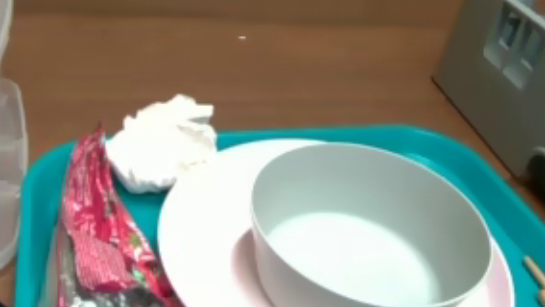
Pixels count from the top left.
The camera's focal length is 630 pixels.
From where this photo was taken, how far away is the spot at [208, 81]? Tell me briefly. Looks like 51.1 centimetres.
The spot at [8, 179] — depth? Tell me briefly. 36.5 centimetres.
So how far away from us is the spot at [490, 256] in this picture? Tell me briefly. Maybe 29.6 centimetres.
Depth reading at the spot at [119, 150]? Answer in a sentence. That's 36.4 centimetres.
